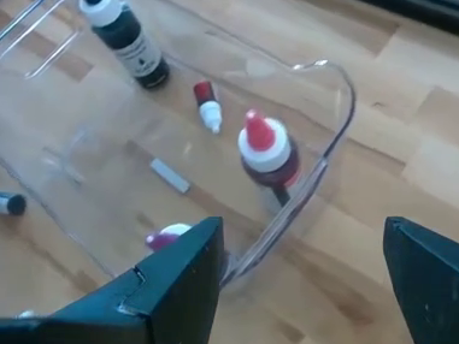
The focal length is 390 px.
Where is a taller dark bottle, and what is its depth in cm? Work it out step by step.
Position in the image: (117, 29)
Opposite edges: (101, 38), (134, 16)
Size in pixels = sqrt((134 - 101)^2 + (38 - 16)^2) = 40 px
Real size ≈ 3.1 cm
Depth = focal length * real size / size in pixels = 390 * 3.1 / 40 = 30.2 cm
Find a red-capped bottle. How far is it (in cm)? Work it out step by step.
Position in the image: (265, 142)
Opposite edges: (247, 173), (291, 138)
Size in pixels = sqrt((291 - 247)^2 + (173 - 138)^2) = 56 px
Real size ≈ 3.1 cm
Depth = focal length * real size / size in pixels = 390 * 3.1 / 56 = 21.6 cm
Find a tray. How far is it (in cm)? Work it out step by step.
Position in the image: (48, 102)
Opposite edges: (84, 247), (202, 18)
Size in pixels = sqrt((202 - 84)^2 + (247 - 18)^2) = 258 px
Real size ≈ 24.5 cm
Depth = focal length * real size / size in pixels = 390 * 24.5 / 258 = 37.0 cm
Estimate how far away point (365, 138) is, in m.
0.315
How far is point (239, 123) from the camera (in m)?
0.342
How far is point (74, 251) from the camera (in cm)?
32.1
